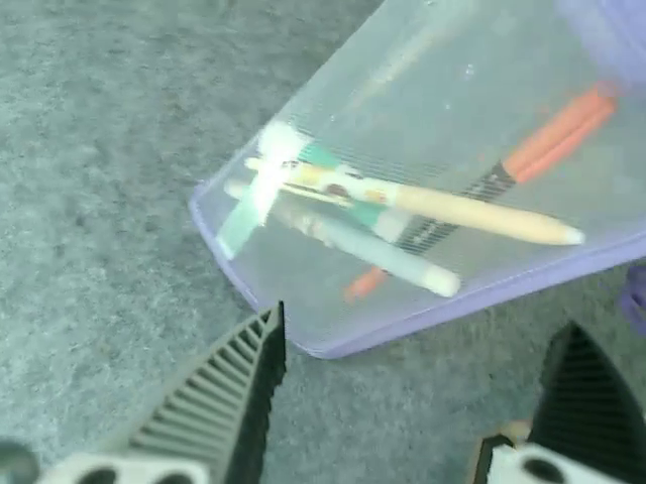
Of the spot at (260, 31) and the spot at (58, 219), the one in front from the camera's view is the spot at (58, 219).
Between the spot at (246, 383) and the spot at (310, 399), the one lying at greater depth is the spot at (310, 399).
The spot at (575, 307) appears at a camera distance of 31.2 centimeters.
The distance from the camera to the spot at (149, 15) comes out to 28.1 centimeters.
